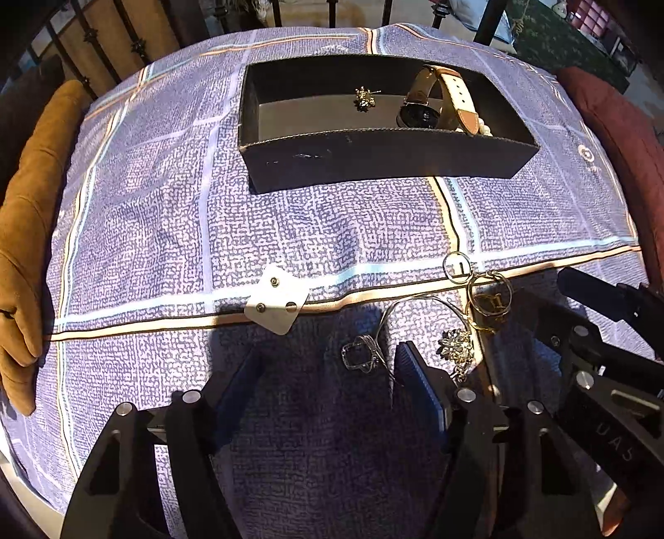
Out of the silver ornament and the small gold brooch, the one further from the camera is the small gold brooch.
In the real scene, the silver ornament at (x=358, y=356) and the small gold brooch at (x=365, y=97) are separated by 18 centimetres, point to point.
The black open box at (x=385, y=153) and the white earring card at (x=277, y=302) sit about 10 centimetres from each other.
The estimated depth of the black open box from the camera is 13 centimetres.
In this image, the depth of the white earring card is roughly 12 centimetres.
